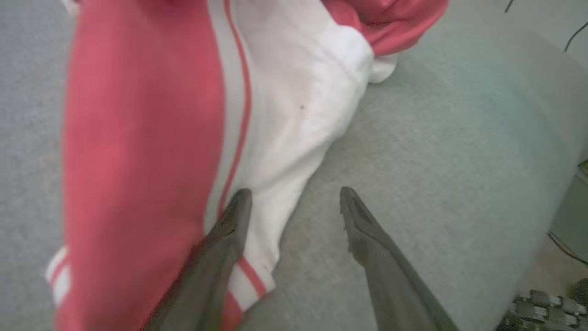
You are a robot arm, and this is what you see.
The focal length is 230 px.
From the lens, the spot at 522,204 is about 15.4 cm away.
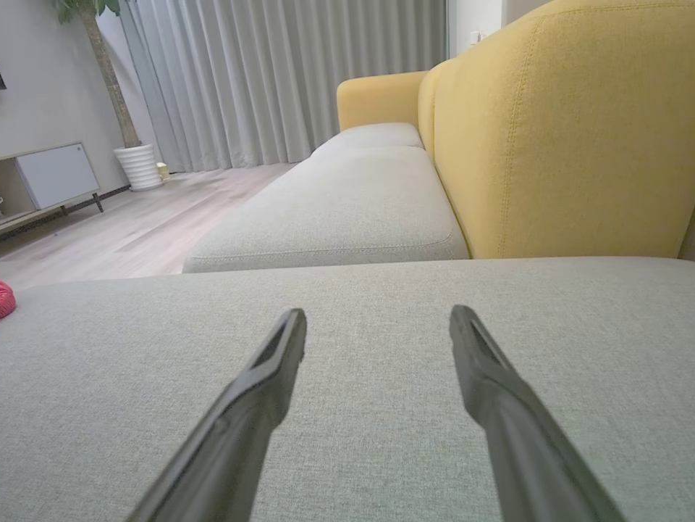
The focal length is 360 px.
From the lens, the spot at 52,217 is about 279.2 cm away.
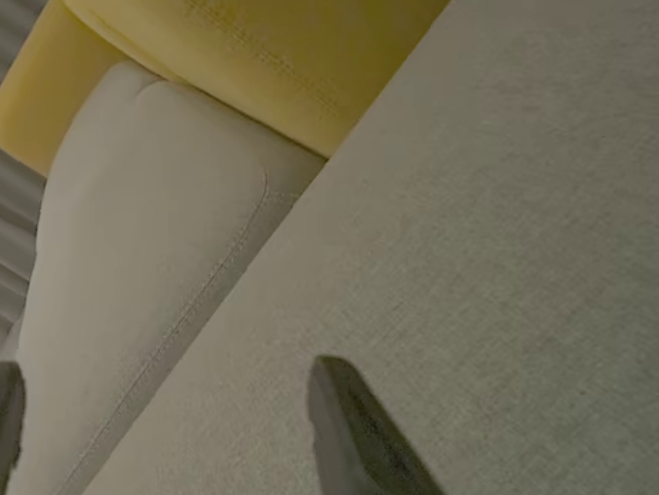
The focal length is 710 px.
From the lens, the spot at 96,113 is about 209.0 cm away.
